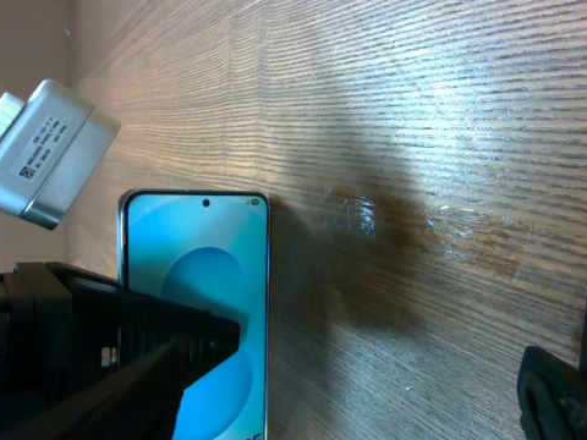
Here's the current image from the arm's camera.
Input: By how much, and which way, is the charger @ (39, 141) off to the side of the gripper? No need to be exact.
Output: 9 centimetres left
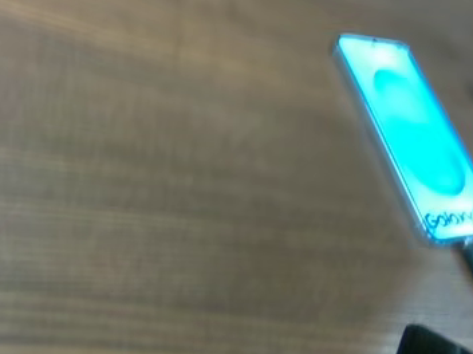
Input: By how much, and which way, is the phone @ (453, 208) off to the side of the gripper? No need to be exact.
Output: 15 centimetres right
